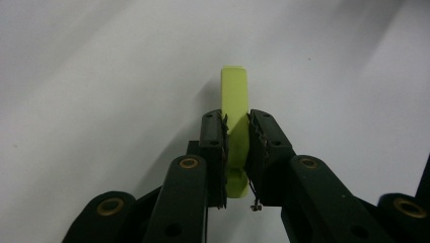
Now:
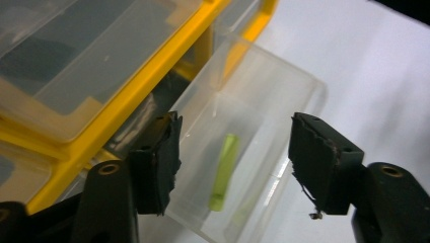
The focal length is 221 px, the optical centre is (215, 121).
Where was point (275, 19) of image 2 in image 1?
out of view
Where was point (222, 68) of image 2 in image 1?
out of view
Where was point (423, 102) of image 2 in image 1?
out of view
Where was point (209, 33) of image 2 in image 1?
out of view
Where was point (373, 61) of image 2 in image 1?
out of view
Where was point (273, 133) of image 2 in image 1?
out of view
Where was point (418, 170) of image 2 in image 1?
out of view
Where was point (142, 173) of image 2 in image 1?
on the gripper
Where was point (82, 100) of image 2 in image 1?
out of view
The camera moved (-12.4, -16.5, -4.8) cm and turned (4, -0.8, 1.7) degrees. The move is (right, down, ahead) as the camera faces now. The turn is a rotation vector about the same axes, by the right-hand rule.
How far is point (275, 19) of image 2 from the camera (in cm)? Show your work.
In image 1: out of view, so can't triangulate
Depth ≈ 29.4 cm
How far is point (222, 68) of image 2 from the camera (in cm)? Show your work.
In image 1: out of view, so can't triangulate
Depth ≈ 18.5 cm
